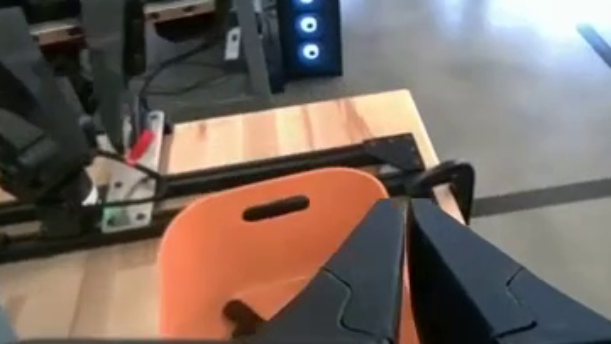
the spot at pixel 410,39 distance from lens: 2.44 m
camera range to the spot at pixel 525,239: 1.57 m
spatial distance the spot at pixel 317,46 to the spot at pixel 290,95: 0.23 m
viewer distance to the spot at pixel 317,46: 2.13 m
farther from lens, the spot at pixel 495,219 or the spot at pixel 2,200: the spot at pixel 495,219
